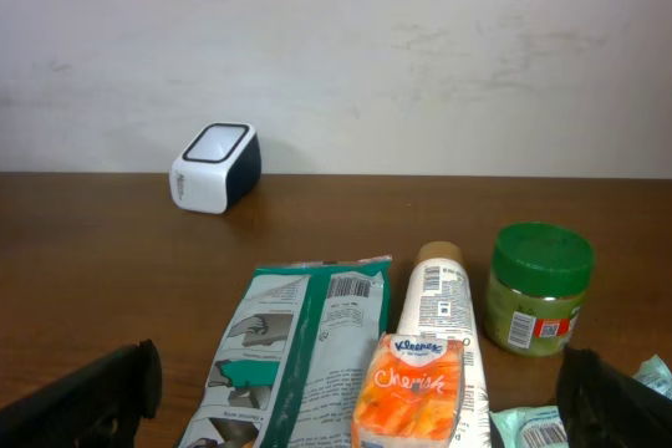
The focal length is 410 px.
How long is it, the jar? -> About 10.0 centimetres.
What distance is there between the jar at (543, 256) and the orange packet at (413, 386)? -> About 12.9 centimetres.
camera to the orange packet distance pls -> About 22.5 centimetres.
